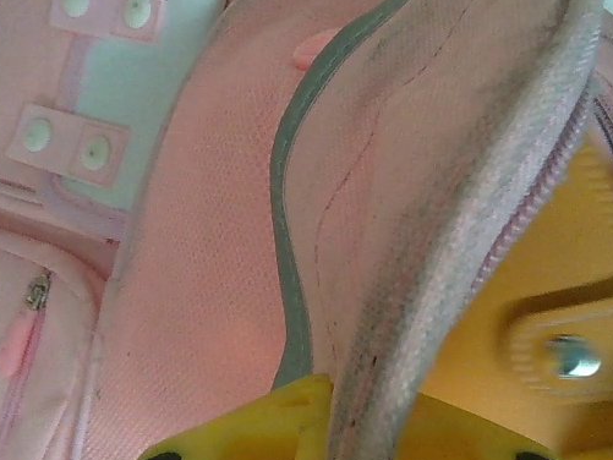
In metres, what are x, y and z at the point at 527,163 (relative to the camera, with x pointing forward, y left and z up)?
(0.067, -0.032, 0.010)

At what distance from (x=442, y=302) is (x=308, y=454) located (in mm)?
27

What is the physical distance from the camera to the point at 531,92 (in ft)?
0.23

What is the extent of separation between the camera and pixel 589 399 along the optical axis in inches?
4.33

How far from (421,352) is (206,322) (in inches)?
4.99

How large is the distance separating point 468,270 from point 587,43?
1.59 inches

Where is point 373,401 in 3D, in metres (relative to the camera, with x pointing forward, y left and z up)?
(0.062, -0.009, -0.022)

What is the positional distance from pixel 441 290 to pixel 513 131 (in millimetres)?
25

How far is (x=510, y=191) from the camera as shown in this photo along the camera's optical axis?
0.07 meters

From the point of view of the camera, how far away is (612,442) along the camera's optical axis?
0.356 feet

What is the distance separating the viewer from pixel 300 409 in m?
0.08

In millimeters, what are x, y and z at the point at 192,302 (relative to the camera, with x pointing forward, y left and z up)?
(181, 42, -27)

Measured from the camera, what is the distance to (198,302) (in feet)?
0.59

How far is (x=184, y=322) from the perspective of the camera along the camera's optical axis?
180mm

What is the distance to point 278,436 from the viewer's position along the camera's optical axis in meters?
0.07

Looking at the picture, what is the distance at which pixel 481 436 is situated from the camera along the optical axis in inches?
2.67

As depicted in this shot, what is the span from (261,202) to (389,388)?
0.399ft
